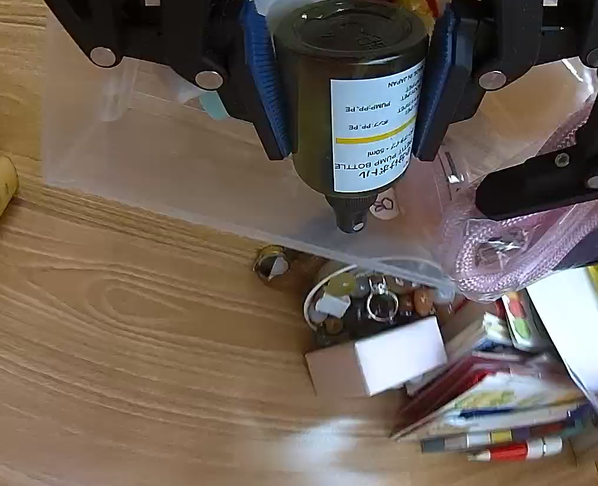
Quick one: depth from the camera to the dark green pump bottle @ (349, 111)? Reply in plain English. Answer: Roughly 3.3 inches from the viewpoint.
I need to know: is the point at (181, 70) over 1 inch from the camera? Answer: yes
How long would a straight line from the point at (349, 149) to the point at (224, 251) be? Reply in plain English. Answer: Roughly 8.4 inches in a straight line.
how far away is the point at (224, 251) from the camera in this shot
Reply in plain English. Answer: Looks like 11.5 inches.
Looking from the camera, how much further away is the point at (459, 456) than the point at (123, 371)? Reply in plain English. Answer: The gap is 1.4 inches.
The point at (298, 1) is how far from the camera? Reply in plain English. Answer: About 3.7 inches from the camera.
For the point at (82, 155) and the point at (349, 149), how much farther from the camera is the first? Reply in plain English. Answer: 2.3 inches.
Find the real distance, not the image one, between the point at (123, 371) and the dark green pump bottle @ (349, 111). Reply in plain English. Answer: Roughly 8.5 inches.
